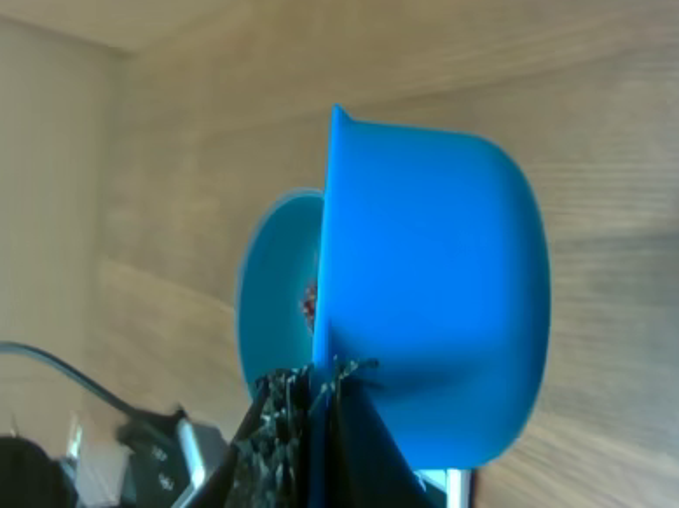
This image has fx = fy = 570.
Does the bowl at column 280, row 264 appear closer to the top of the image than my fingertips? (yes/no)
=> Yes.
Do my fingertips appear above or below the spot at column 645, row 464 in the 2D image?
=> The fingertips appear above the spot at column 645, row 464 in the 2D image.
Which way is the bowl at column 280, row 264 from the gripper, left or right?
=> Pretty sure it's left.
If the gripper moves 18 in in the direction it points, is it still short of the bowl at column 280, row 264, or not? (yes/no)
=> No
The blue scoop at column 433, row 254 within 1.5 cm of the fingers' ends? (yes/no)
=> No
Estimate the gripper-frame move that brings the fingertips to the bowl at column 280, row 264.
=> Go 1.5 in to the left, 6.4 in down and 12.0 in forward.
